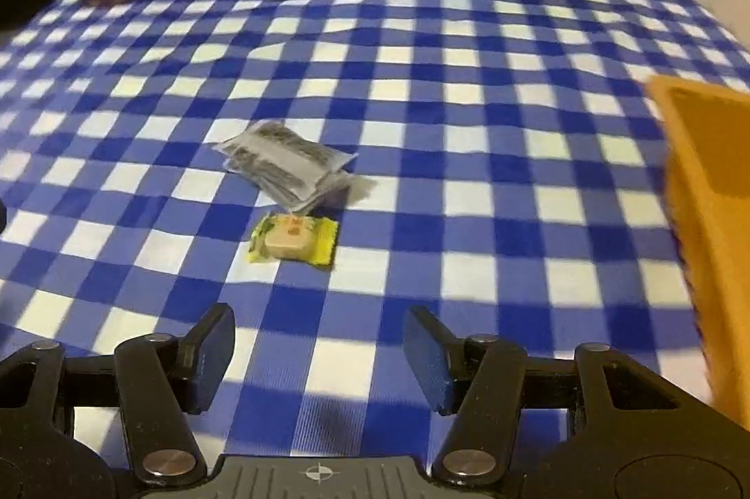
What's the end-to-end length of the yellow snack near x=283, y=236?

roughly 0.045 m

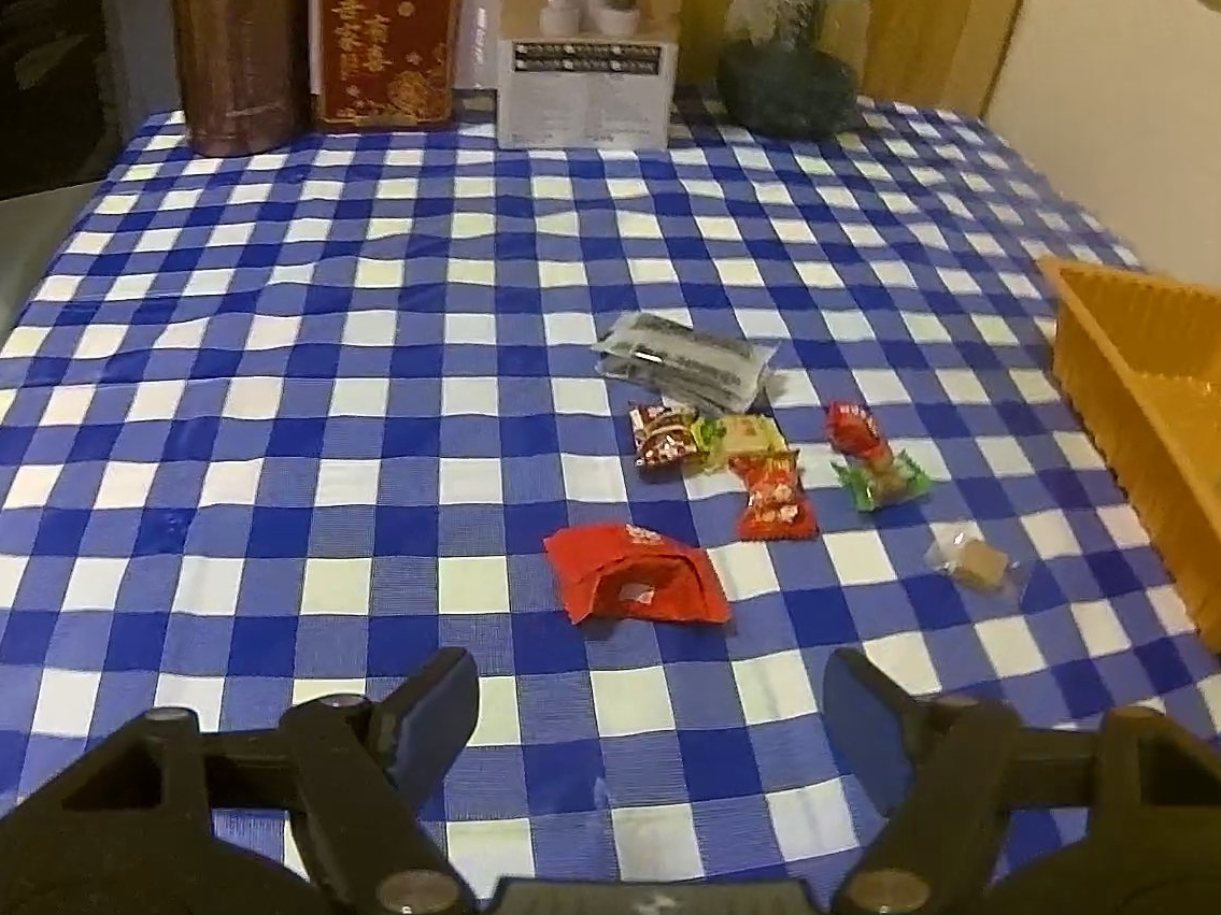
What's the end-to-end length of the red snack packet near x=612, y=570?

roughly 0.065 m

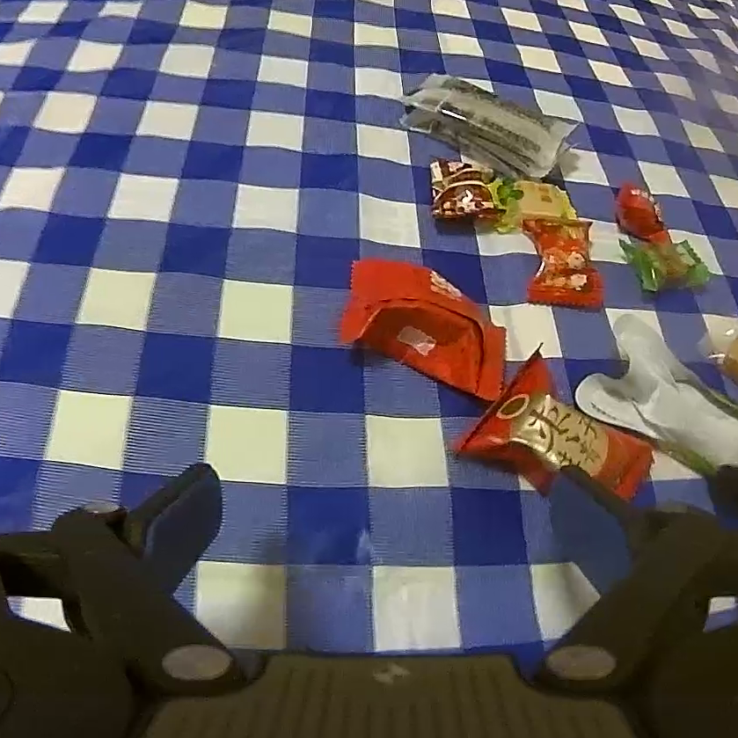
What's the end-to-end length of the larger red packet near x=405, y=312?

roughly 0.066 m

